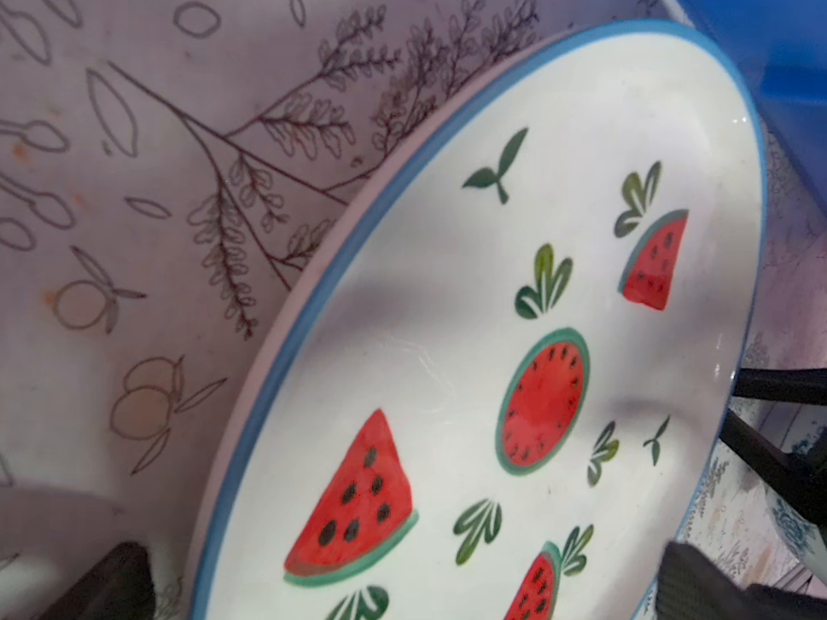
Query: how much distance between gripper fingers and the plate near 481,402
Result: About 5.3 cm.
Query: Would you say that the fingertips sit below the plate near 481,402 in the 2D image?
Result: Yes.
